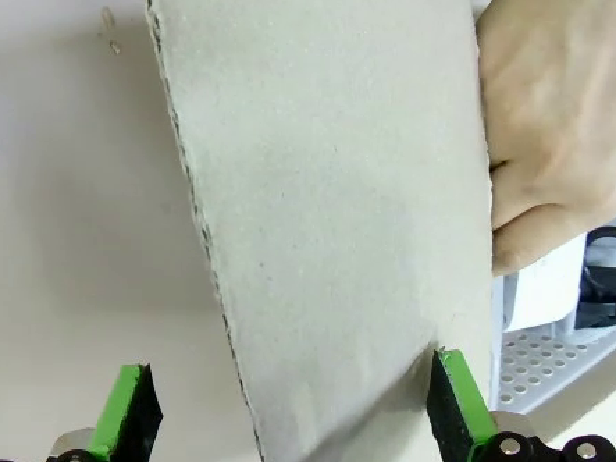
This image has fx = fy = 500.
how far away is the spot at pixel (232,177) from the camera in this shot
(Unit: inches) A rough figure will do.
4 in.

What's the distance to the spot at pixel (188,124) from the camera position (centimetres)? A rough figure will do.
10 cm.

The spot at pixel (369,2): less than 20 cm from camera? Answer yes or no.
Yes.

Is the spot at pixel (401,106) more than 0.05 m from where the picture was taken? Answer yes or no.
Yes.

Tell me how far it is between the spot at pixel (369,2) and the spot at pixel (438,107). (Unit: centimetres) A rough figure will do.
4 cm.

